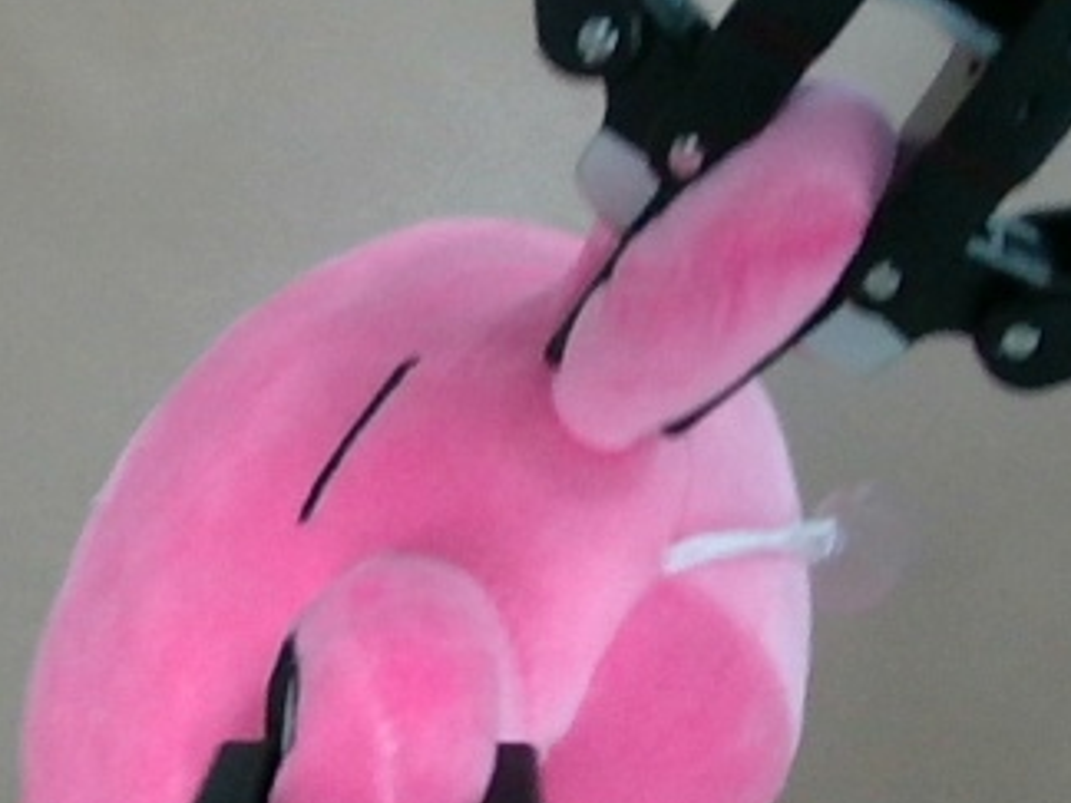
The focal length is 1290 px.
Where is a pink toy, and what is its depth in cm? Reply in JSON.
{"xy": [480, 527], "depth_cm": 17.6}
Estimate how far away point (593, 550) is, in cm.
17.8
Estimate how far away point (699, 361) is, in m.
0.158
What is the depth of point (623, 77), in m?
0.156
